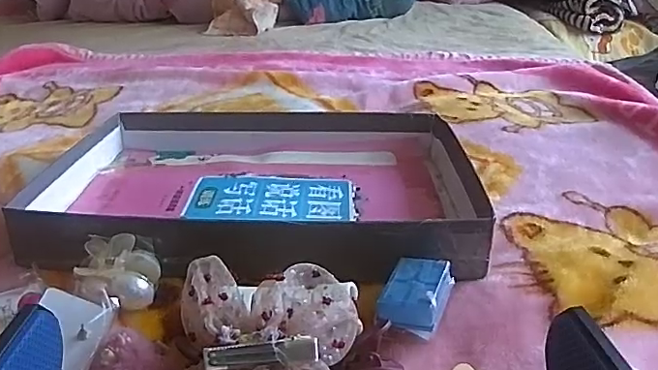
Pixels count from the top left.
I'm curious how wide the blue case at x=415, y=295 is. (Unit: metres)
The blue case at x=415, y=295 measures 0.034 m across.
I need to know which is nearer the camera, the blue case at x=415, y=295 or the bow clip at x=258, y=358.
Comparing the blue case at x=415, y=295 and the bow clip at x=258, y=358, the smaller distance from the camera belongs to the bow clip.
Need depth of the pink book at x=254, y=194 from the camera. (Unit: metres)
The camera sees the pink book at x=254, y=194 at a depth of 0.452 m.
